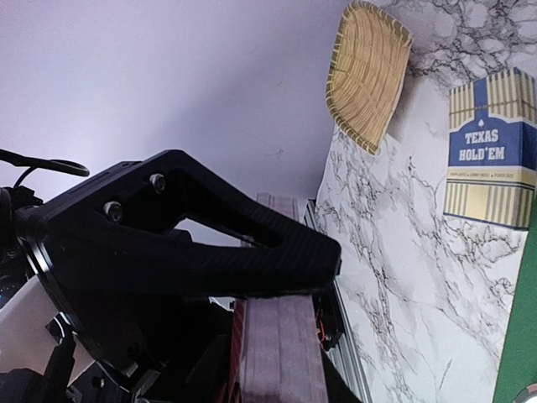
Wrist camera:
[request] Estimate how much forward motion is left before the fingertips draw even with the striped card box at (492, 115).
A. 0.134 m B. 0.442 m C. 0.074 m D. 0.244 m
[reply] C
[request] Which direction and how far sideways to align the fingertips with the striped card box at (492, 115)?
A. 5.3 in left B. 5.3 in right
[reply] B
